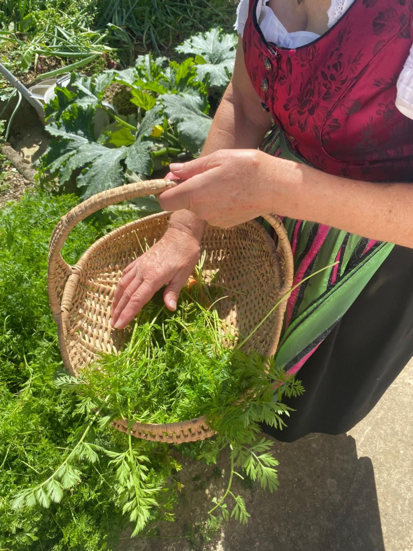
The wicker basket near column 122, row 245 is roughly 15.9 in across.
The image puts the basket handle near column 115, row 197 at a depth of 34.6 in.
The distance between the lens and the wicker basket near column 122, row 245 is 43.8 in.
